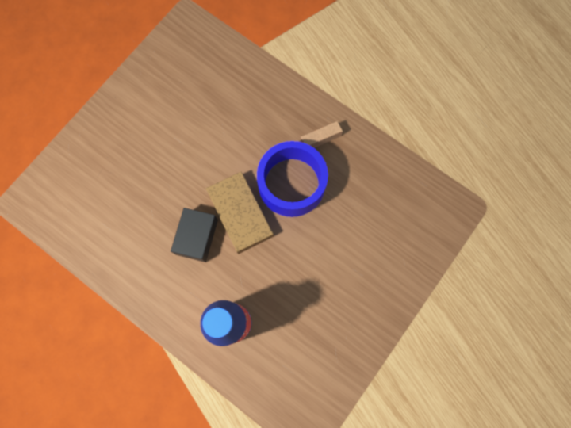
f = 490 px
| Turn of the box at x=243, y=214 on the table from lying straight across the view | 63° |
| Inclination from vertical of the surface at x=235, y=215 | 90° |
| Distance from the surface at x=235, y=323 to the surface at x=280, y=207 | 17.5 cm |
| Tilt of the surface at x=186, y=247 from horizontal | 0° |
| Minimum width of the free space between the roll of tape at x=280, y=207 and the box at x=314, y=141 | 0.6 cm |
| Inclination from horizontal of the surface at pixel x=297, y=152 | 90° |
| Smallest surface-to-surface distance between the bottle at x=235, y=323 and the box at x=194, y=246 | 6.4 cm |
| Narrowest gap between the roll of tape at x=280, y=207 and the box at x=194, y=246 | 6.8 cm |
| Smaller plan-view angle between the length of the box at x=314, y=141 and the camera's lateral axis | 25° |
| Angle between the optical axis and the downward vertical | 13° |
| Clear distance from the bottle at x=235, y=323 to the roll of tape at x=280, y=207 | 13.5 cm |
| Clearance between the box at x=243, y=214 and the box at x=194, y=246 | 0.4 cm |
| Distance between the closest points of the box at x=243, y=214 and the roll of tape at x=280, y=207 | 1.0 cm |
